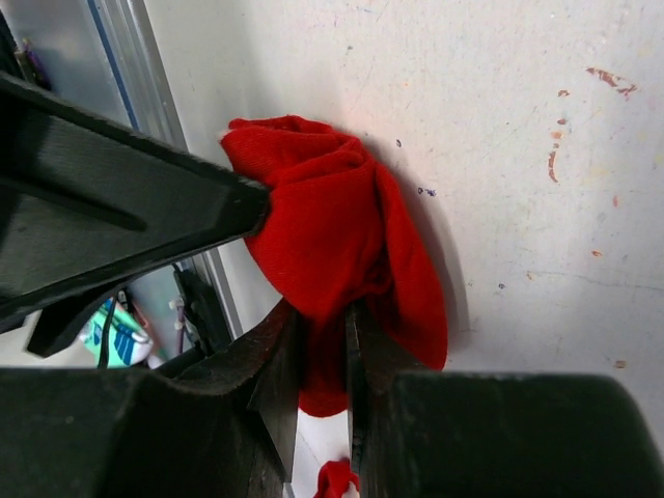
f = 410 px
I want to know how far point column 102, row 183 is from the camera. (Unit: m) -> ~0.108 m.
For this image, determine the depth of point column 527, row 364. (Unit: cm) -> ~11.3 cm.
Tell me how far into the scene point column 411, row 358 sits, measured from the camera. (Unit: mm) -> ~85 mm.
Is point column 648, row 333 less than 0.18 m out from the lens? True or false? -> True.
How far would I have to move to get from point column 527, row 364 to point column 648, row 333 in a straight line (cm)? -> ~3.4 cm.
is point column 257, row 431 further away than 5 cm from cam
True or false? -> True.
